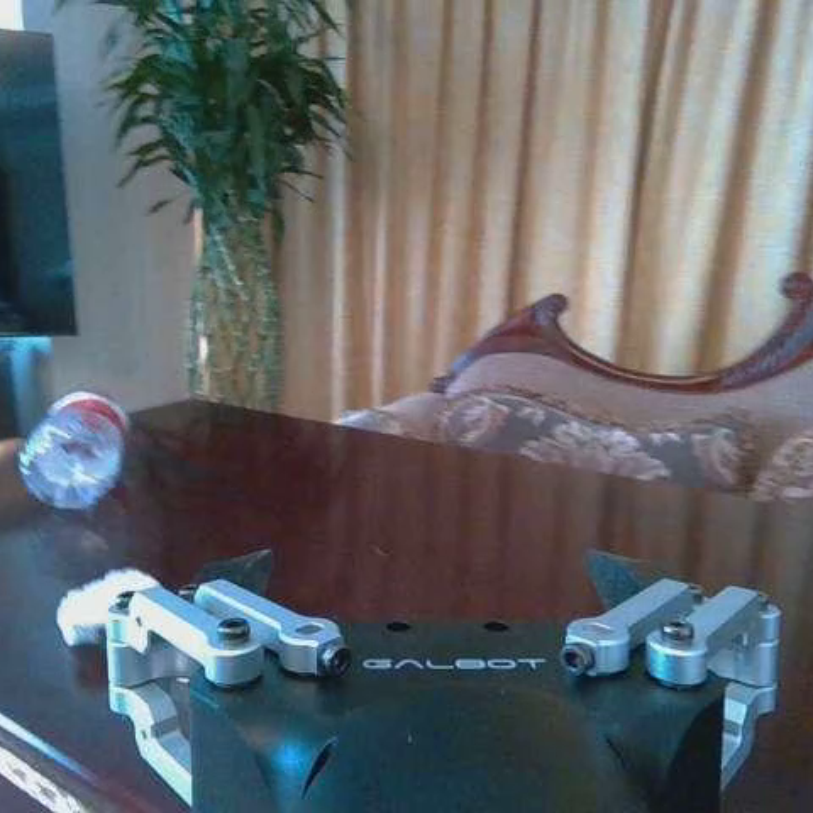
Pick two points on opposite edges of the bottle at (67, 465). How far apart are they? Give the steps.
True size ~ 9.5 cm
Edge pixels: (44, 500), (110, 402)
Size in pixels = sqrt((110 - 44)**2 + (500 - 402)**2) = 118 px
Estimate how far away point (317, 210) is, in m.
2.633
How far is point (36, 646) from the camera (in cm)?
31.8
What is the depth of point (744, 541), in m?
0.441
